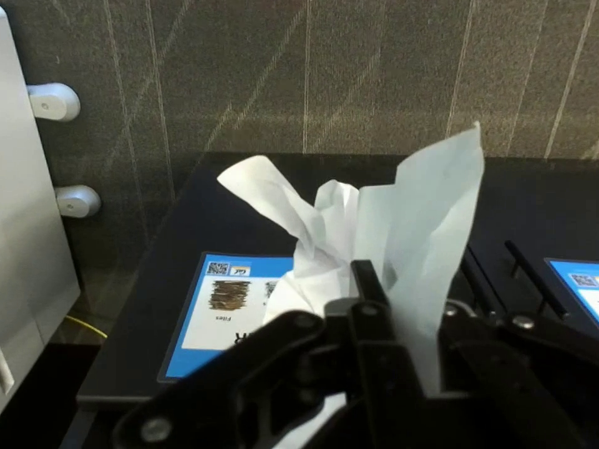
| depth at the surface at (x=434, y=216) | 13.8cm. |
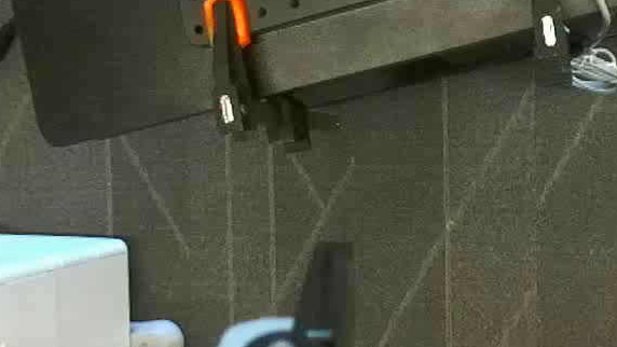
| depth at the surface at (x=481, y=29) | 53.3cm. |
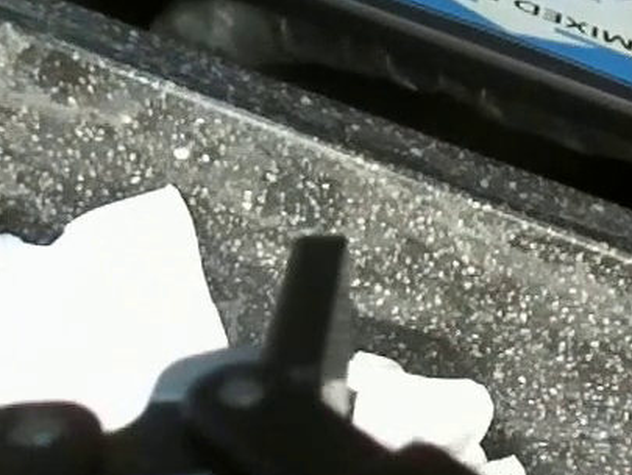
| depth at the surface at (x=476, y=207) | 40.1cm. |
